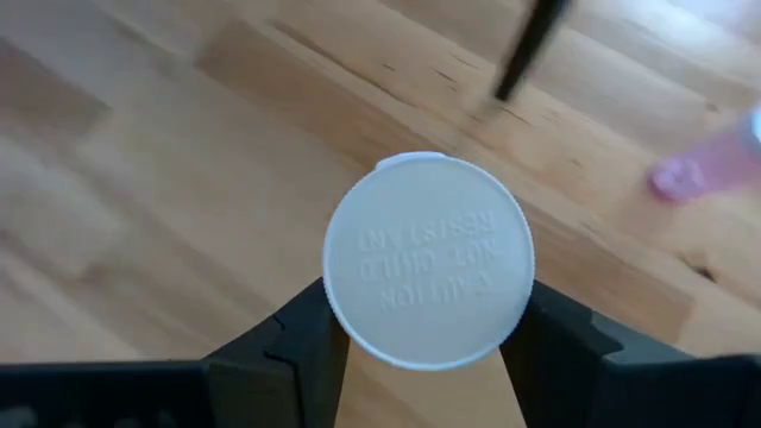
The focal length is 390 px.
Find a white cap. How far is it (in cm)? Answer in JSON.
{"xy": [429, 249], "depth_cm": 8.0}
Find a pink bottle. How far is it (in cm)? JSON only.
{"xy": [719, 165], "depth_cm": 15.4}
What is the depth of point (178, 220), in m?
0.195
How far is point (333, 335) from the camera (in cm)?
8.1
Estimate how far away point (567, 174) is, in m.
0.201
